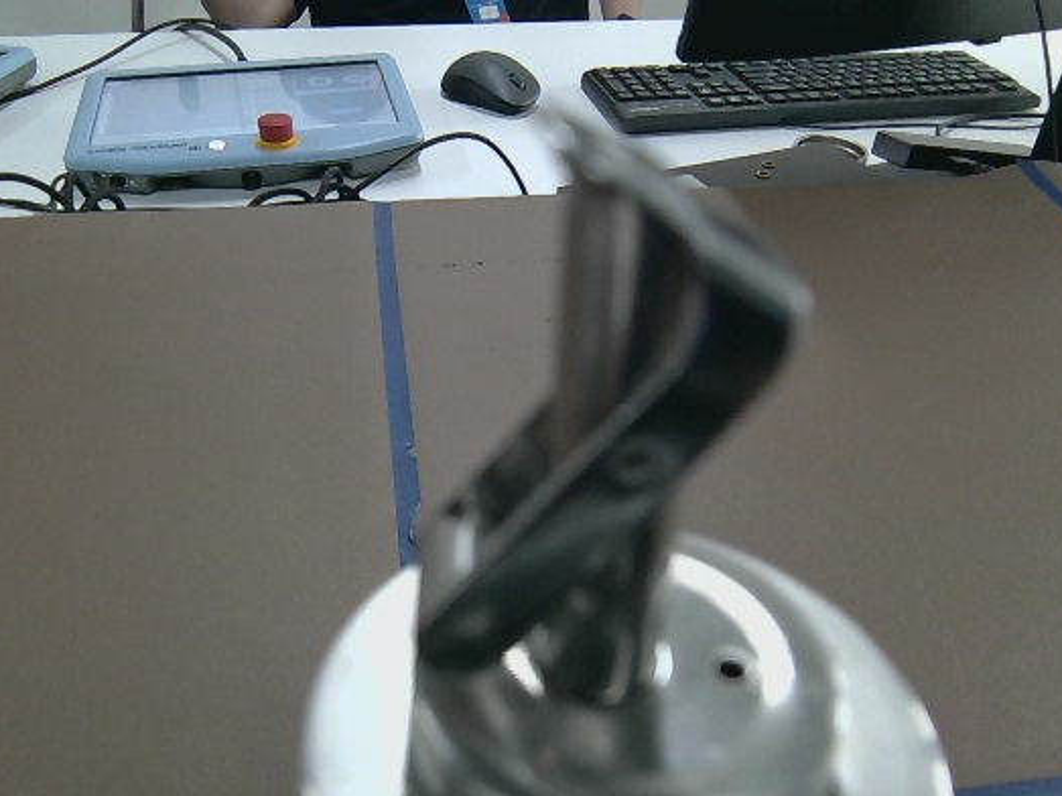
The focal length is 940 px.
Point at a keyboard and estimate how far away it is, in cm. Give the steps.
Pixel: (878, 86)
Edge pixels: (594, 102), (1012, 80)
Span in pixels = sqrt((1012 - 594)^2 + (102 - 80)^2) = 419 px
Actual span: about 43.8 cm
Depth = focal length * actual span / span in pixels = 940 * 43.8 / 419 = 98.3 cm
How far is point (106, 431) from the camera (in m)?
0.387
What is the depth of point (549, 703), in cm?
14.6
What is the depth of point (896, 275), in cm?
49.4
